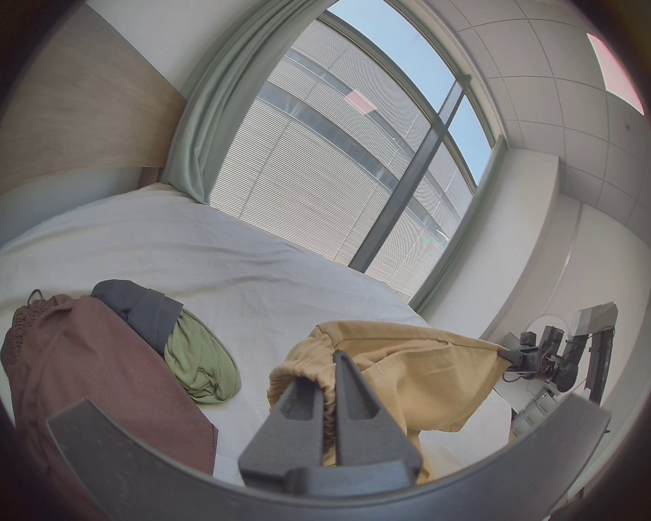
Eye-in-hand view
Q1. what is distance of the spot at (232, 361) to the camera
Use centimeters. Answer in JSON.
A1. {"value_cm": 23.4}

Q2. Determine whether the spot at (230, 220) or the spot at (292, 172) is closer to the camera. Answer in JSON.
A2. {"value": "spot at (230, 220)"}

Q3. Let me know the depth of the spot at (362, 100). Use centimeters. Answer in JSON.
A3. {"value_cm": 100.6}

Q4. distance from camera to the spot at (292, 182)? Use centimeters. Answer in JSON.
A4. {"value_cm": 110.6}

